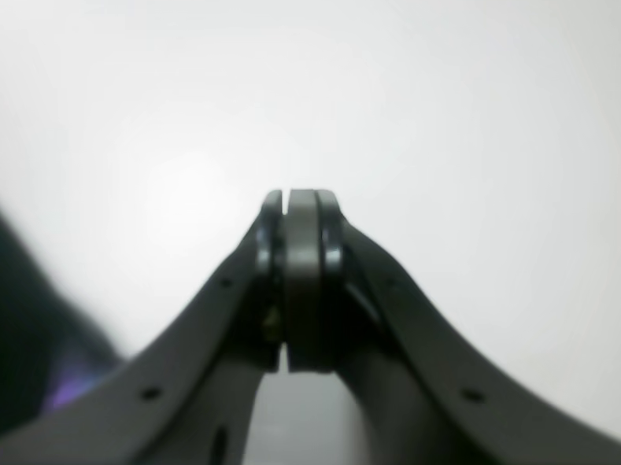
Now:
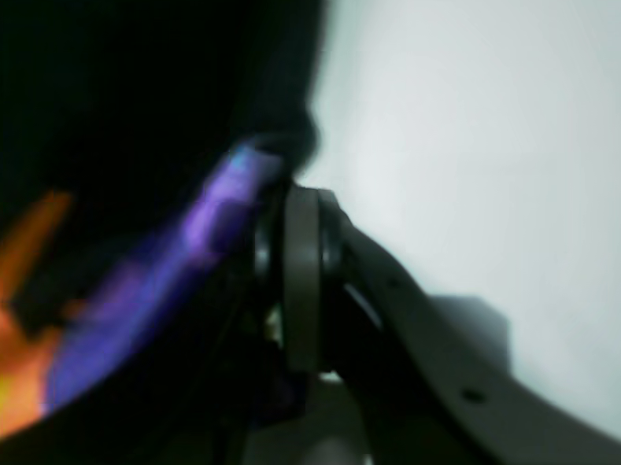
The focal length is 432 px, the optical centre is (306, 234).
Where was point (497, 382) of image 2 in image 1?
on the gripper
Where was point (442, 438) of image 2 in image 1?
on the gripper
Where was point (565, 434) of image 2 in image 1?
on the gripper
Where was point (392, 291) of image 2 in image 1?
on the gripper
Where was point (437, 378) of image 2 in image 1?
on the gripper
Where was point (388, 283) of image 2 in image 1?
on the gripper
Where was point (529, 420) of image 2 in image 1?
on the gripper
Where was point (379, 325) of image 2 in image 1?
on the gripper
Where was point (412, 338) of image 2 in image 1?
on the gripper
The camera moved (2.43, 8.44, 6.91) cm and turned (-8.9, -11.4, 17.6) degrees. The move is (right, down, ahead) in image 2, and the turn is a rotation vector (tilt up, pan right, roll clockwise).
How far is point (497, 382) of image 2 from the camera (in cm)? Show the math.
Match in image 1: it moves with the camera, so can't triangulate
Depth ~ 6.0 cm
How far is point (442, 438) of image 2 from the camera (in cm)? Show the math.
Match in image 1: it moves with the camera, so can't triangulate
Depth ~ 5.4 cm
